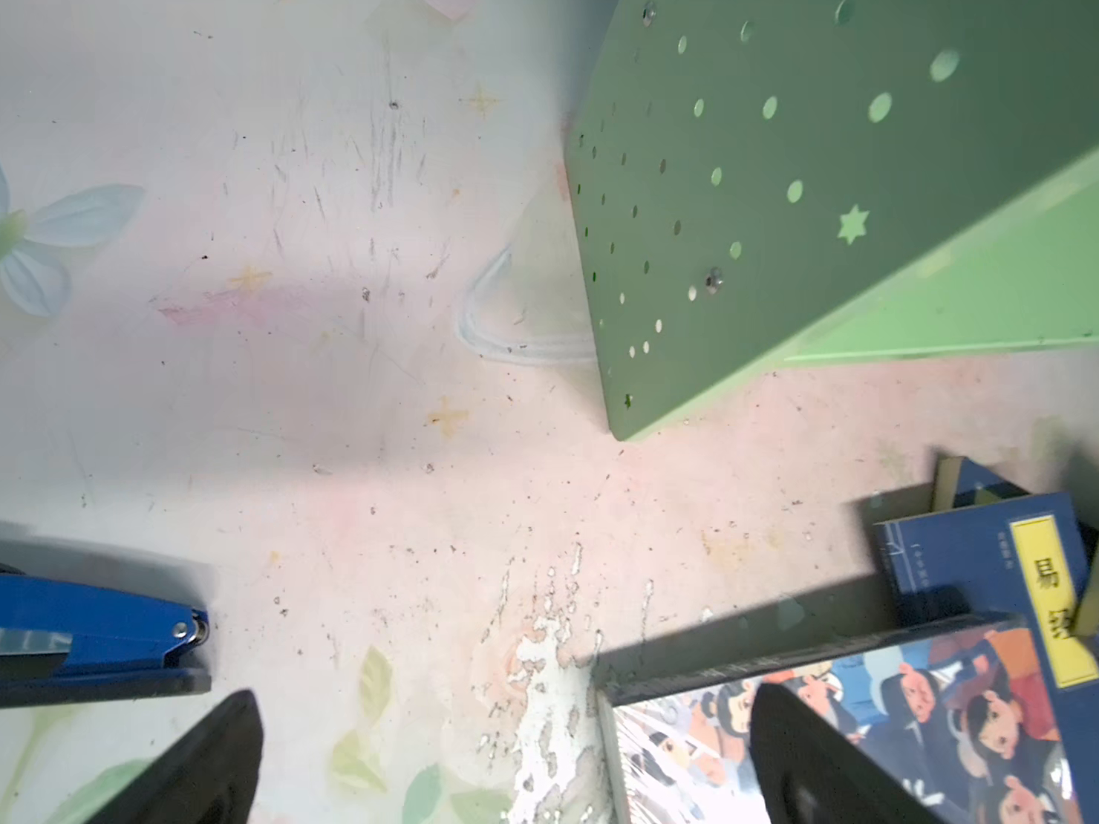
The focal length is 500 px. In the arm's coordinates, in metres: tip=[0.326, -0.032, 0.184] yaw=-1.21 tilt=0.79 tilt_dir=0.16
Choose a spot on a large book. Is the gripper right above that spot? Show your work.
Large book: at (906, 713)
Going straight down, the gripper lands at: (432, 633)
Error right in the image ≈ 0.242 m
Error up in the image ≈ -0.039 m
Image right, in the arm's axes = (cos(yaw), sin(yaw)) = (cos(-1.21), sin(-1.21)) = (0.353, -0.936)
Image up, in the arm's axes = (-sin(yaw), cos(yaw)) = (0.936, 0.353)
Move = error right × image right + error up × image up = 0.242 × (0.353, -0.936) + (-0.039) × (0.936, 0.353) = (0.049, -0.240) m
Goal = tip + move = (0.326, -0.032) + (0.049, -0.240) = (0.375, -0.272) m
Length of the move = √(0.049² + (-0.240)²) = 0.245 m
Lined up (within 0.02 m)? 0.245 ≥ 0.02, so no
